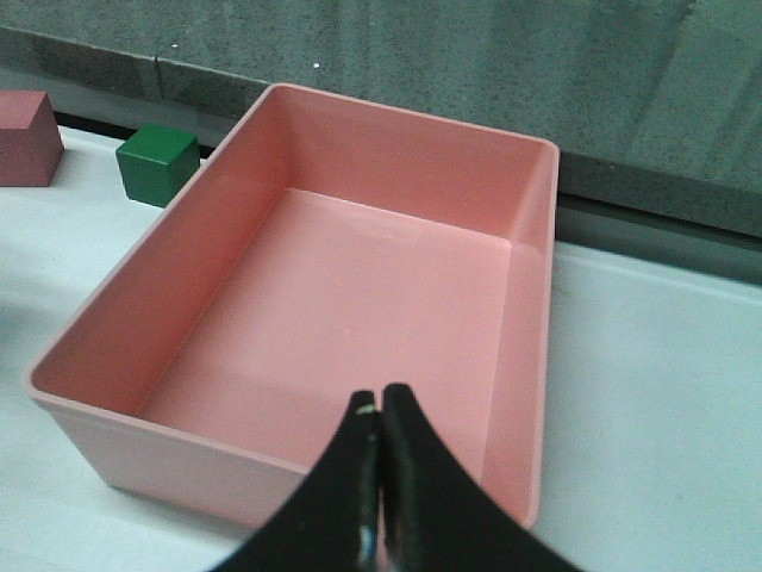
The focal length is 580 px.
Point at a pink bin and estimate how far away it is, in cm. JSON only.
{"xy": [355, 244], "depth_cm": 50.7}
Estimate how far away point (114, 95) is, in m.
0.556
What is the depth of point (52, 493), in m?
0.337
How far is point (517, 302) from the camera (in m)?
0.425
